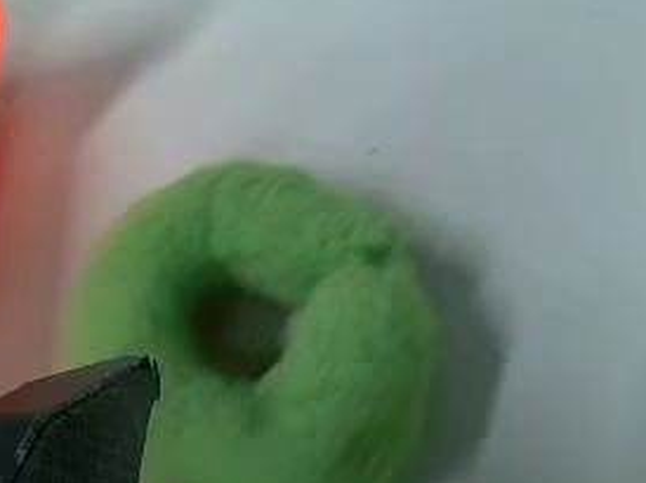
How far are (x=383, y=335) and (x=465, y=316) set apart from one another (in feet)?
0.077

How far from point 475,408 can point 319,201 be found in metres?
0.039

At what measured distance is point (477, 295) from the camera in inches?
5.81

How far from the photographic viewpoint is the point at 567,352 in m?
0.136

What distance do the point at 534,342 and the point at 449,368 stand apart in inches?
0.53

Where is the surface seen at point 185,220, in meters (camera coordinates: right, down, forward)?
(-0.021, -0.003, 0.147)

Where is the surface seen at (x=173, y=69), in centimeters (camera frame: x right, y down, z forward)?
(-3.3, -3.8, 21.4)

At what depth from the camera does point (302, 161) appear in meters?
0.181

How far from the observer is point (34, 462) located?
7.1 cm

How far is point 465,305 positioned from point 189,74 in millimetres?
94

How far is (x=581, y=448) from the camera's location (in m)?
0.125

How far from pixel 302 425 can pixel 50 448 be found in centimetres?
5.4

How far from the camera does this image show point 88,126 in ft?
0.692

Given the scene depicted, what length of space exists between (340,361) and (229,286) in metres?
0.031

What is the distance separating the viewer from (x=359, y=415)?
0.124m

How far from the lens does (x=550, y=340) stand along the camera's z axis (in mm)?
138

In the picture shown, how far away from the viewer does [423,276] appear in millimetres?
153

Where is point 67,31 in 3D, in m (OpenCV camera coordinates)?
(-0.062, -0.051, 0.239)
